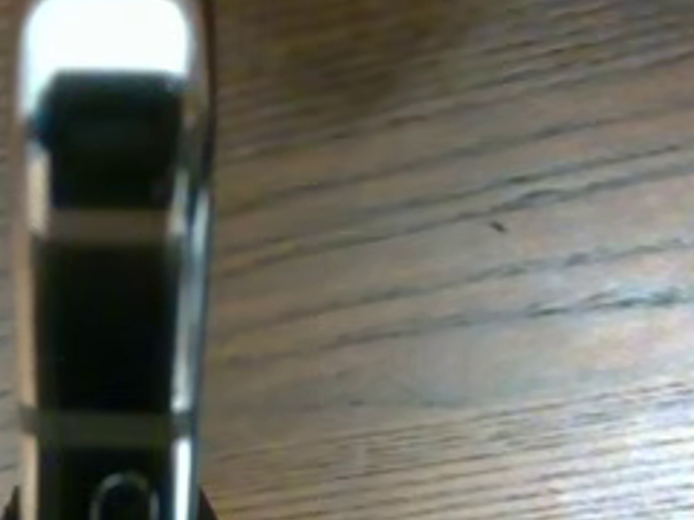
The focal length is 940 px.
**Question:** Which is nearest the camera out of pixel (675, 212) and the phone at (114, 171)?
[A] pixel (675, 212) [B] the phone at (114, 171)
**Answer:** B

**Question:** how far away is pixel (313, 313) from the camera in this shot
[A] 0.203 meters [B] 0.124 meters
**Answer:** B

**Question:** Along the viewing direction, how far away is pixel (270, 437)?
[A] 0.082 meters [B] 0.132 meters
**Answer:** B

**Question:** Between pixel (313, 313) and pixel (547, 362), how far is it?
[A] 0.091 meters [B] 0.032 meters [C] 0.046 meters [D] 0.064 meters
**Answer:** B

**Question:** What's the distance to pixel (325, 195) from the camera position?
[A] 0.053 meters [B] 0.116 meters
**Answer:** B

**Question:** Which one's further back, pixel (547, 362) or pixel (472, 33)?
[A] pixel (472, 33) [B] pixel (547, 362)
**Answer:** B

